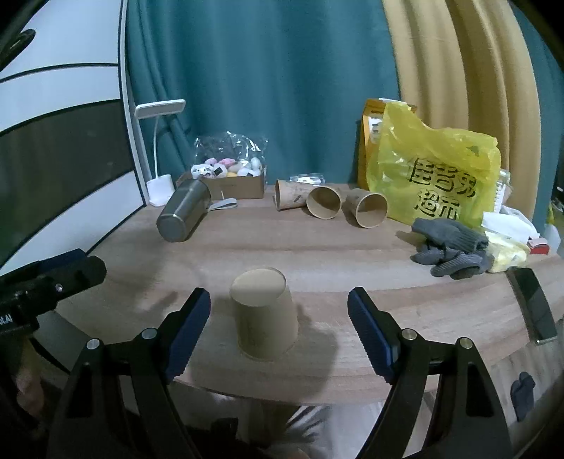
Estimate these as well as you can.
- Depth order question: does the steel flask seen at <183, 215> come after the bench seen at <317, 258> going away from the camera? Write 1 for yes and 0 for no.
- 1
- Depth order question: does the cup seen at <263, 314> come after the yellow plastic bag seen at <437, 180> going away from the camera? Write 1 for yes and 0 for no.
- 0
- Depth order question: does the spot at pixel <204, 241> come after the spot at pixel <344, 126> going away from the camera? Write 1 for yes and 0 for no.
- 0
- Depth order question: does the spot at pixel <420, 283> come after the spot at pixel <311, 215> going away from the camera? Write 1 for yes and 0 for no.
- 0
